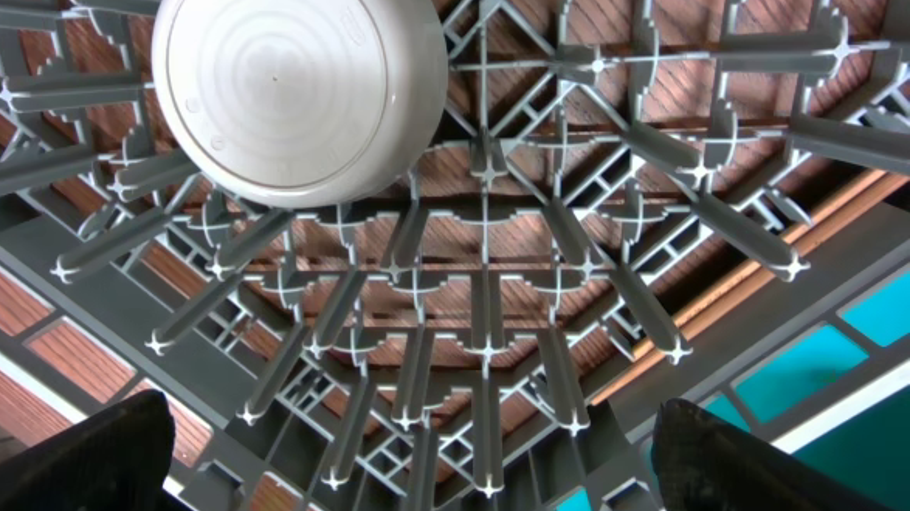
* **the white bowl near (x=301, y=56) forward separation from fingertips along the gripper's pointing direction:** 11.3 cm.
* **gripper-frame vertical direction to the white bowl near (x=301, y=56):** Up.
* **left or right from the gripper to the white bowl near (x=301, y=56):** Left.
